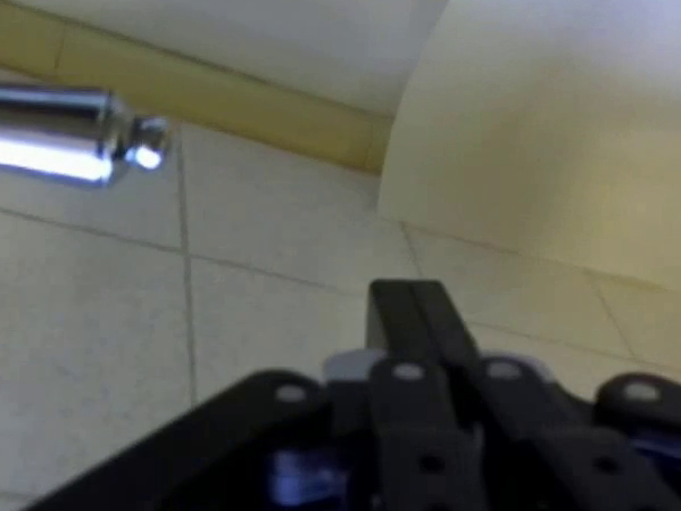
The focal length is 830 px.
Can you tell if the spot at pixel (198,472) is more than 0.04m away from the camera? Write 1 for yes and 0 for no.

1

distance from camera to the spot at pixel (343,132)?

The estimated depth of the spot at pixel (343,132) from the camera is 0.406m.

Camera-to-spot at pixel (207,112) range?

In camera coordinates, the spot at pixel (207,112) has a depth of 0.379m.

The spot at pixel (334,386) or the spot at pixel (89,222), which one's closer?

Comparing the spot at pixel (89,222) with the spot at pixel (334,386), the nearer to the camera is the spot at pixel (334,386).

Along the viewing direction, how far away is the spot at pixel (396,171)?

In camera coordinates, the spot at pixel (396,171) has a depth of 0.390m.

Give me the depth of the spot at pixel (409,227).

The camera sees the spot at pixel (409,227) at a depth of 0.393m.

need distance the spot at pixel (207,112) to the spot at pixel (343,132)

Between the spot at pixel (207,112) and the spot at pixel (343,132), the distance is 0.068m.

